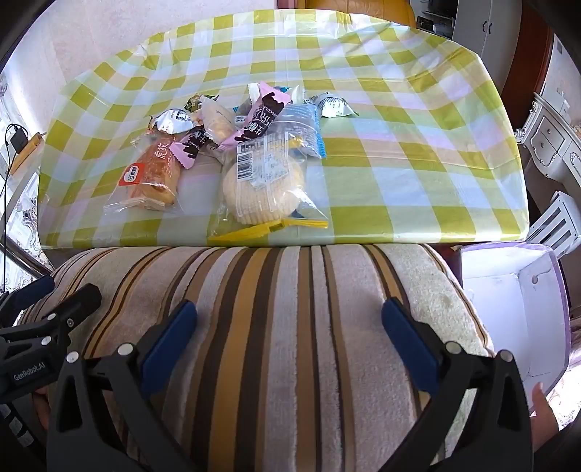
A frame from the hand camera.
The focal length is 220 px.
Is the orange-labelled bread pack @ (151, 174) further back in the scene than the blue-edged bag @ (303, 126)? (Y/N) N
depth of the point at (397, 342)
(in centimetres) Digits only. 8.5
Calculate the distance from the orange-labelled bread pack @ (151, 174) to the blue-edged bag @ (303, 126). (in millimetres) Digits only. 160
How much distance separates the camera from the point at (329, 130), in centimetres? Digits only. 26.8
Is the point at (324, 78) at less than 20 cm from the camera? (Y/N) N
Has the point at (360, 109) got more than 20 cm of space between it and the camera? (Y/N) Y
